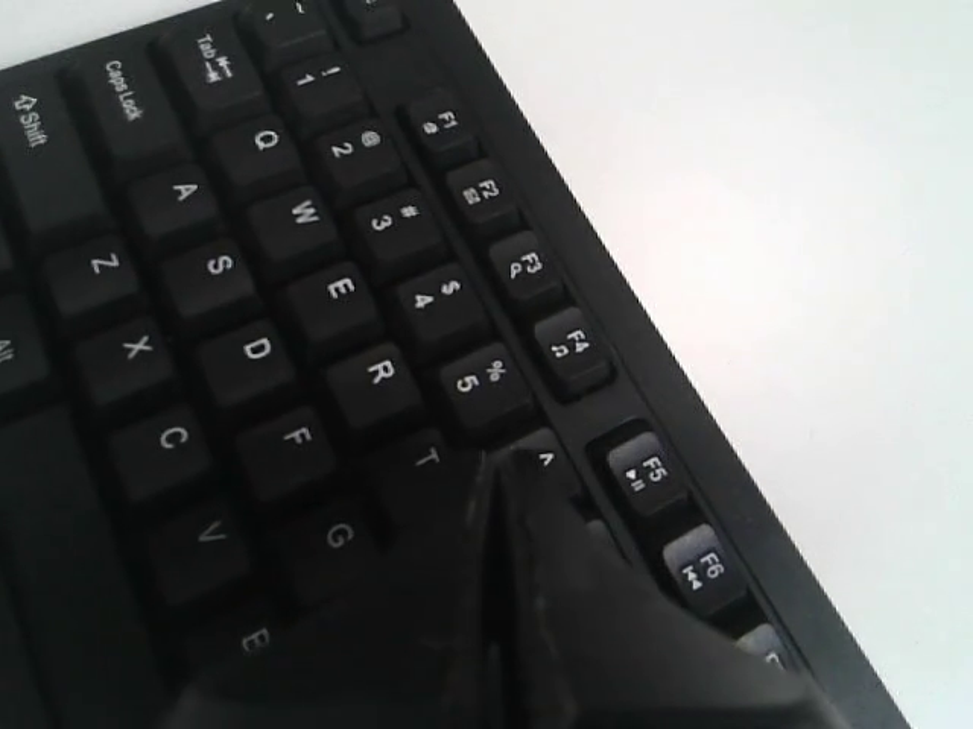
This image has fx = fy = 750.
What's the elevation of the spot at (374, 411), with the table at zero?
21 millimetres.
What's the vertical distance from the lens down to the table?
157 millimetres.
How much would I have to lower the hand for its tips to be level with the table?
35 millimetres.
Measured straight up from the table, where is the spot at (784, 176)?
0 millimetres.
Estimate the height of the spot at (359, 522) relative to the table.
21 millimetres.
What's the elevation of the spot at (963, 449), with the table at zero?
0 millimetres.
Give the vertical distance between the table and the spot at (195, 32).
19 millimetres.
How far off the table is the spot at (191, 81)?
20 millimetres.
